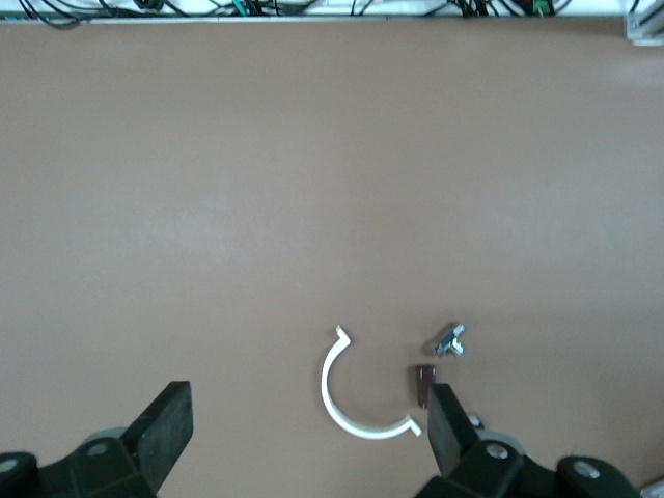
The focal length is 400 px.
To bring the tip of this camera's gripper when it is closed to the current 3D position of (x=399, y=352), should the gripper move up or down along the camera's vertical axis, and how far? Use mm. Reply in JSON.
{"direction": "down", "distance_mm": 91}

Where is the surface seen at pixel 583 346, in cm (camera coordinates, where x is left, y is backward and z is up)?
(-38.9, -62.5, -14.5)

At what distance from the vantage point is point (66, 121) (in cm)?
63.8

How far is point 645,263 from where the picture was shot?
627mm

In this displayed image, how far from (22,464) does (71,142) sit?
681 mm

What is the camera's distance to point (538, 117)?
2.080ft

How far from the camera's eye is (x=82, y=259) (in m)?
0.63

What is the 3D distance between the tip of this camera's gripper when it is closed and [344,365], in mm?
476

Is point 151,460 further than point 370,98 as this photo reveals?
No

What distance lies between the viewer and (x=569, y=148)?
2.075ft

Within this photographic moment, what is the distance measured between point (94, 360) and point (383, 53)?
2.191 feet

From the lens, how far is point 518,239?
629mm

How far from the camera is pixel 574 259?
62.8 centimetres

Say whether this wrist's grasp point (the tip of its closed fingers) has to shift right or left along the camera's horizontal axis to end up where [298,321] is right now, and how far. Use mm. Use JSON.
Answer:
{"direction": "left", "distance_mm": 47}

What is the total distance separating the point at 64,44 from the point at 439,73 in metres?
0.60

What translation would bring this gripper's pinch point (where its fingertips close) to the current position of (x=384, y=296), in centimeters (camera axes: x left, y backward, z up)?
(-8.7, -46.4, -0.4)

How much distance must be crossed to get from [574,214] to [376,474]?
513 mm

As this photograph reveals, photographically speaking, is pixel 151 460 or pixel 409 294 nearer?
pixel 151 460

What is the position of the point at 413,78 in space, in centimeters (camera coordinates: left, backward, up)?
(-12.4, -63.7, 27.9)

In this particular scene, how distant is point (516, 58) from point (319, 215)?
40.3 cm

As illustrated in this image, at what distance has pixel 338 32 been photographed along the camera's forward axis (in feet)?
2.10

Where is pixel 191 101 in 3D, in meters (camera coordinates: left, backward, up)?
(0.230, -0.638, 0.243)

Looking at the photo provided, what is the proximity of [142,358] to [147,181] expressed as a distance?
280 millimetres

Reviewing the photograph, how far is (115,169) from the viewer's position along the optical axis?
635 mm
